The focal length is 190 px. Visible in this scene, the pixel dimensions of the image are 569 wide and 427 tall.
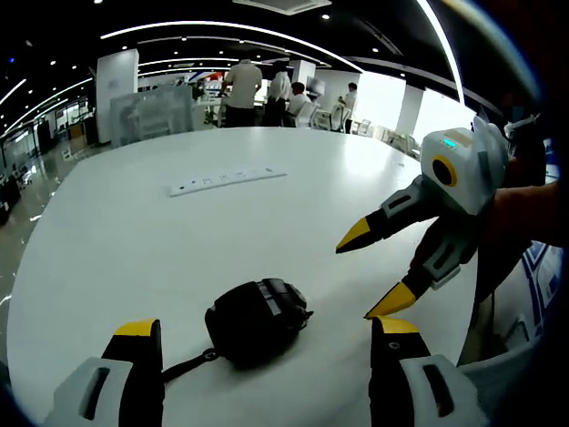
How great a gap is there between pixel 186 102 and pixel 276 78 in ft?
9.031

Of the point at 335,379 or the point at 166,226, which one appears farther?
the point at 166,226

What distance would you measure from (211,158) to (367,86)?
570.9cm

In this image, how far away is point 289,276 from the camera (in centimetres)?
24.5

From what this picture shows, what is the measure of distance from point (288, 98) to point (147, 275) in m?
3.875

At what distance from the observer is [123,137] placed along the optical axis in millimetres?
638

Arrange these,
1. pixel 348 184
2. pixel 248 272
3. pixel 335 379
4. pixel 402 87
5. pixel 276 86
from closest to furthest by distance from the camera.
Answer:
pixel 335 379 < pixel 248 272 < pixel 348 184 < pixel 276 86 < pixel 402 87

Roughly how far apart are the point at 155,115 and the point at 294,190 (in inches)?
32.72

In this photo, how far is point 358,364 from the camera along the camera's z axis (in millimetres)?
153

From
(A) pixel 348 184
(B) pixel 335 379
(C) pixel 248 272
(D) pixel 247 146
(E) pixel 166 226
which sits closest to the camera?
(B) pixel 335 379

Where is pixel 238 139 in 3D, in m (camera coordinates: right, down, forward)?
(-0.183, -0.299, 0.724)

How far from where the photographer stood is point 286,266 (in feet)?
0.847

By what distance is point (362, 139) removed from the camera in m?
1.305

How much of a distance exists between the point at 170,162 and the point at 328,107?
543.5 centimetres

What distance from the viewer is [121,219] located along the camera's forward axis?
10.52 inches

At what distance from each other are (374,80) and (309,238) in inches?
231.78

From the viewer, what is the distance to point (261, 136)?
0.813 m

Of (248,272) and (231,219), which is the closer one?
(248,272)

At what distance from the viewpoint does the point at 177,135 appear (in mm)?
740

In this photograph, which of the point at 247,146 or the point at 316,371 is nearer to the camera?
the point at 316,371

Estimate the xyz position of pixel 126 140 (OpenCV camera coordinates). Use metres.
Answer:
(-0.751, -0.372, 0.650)

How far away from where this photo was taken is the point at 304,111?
3.383 meters

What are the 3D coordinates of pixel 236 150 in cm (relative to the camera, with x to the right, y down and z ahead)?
(-15.9, -21.2, 61.0)
